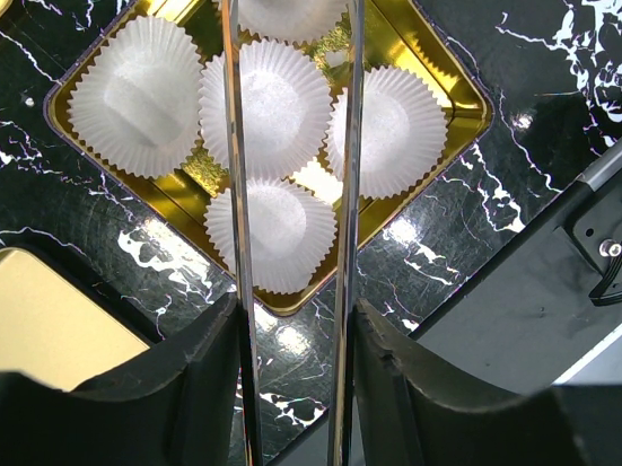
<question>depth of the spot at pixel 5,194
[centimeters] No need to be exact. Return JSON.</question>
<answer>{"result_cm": 26}</answer>
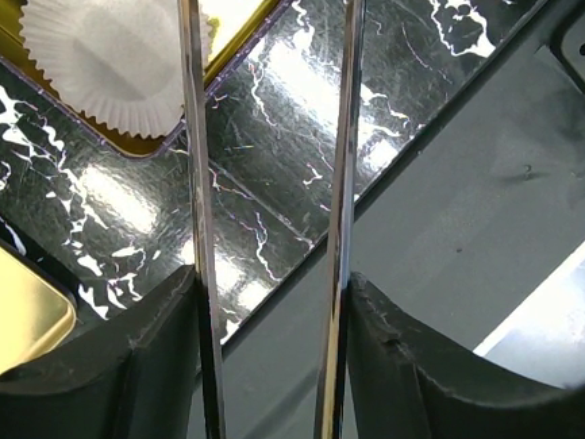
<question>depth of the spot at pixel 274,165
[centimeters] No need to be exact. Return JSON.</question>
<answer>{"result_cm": 28}</answer>
